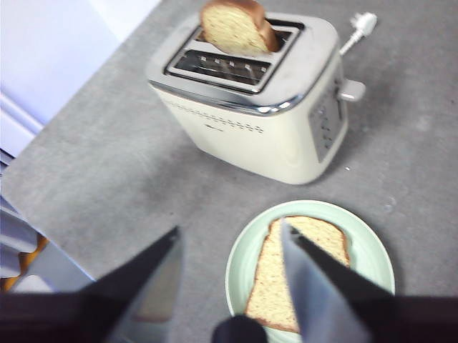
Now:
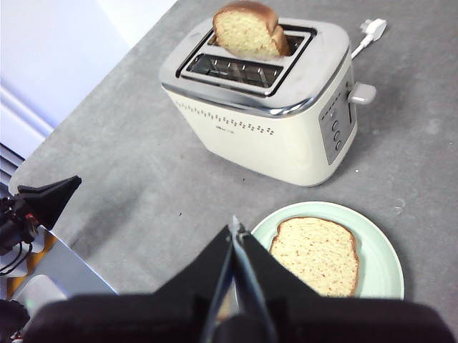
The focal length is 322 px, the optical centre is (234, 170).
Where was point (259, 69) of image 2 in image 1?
[247, 66]
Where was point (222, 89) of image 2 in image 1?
[210, 86]
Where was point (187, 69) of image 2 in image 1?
[175, 66]
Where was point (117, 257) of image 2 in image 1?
[106, 258]
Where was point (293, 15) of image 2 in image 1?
[281, 9]
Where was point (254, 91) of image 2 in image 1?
[242, 89]
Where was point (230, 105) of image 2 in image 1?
[218, 103]
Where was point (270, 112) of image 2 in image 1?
[259, 110]
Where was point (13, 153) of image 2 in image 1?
[3, 152]
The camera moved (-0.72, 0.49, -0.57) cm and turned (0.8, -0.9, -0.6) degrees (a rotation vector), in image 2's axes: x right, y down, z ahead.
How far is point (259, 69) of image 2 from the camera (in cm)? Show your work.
Match in image 1: (247, 66)
Lens distortion: small
With the camera's turn undone = (247, 66) rotated by (-0.8, 0.9, 0.6) degrees = (253, 71)
Shift in x = 253 − 259 = -6 px, too small to triangulate
Depth by eye ≈ 40.7 cm
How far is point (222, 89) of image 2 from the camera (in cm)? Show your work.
Match in image 1: (210, 86)
Lens distortion: small
With the camera's turn undone = (210, 86) rotated by (-0.8, 0.9, 0.6) degrees = (216, 91)
Shift in x = 216 − 222 = -6 px, too small to triangulate
Depth by eye ≈ 39.7 cm
